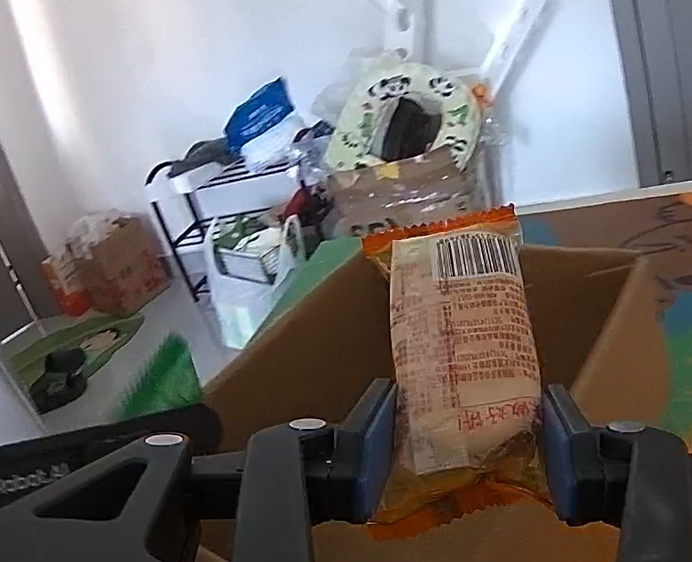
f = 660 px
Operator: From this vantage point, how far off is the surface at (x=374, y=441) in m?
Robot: 0.11
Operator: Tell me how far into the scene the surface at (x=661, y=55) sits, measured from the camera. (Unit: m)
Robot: 1.63
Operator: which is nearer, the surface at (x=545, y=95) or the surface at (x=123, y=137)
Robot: surface at (x=545, y=95)
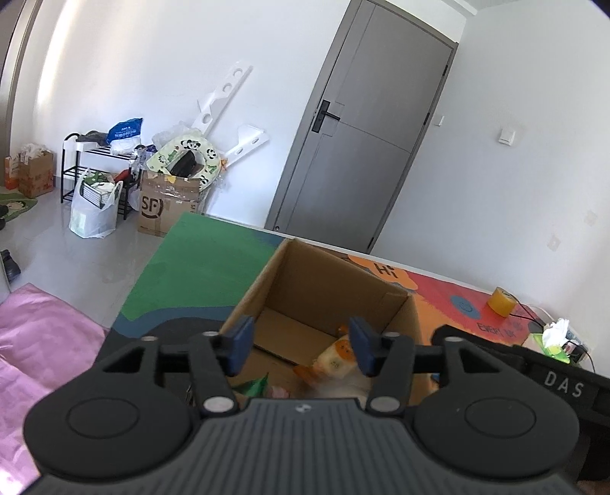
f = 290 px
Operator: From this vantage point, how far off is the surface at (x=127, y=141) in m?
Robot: 1.46
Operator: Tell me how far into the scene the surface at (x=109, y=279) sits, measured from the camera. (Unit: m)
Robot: 1.17
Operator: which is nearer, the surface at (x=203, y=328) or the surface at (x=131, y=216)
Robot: surface at (x=203, y=328)
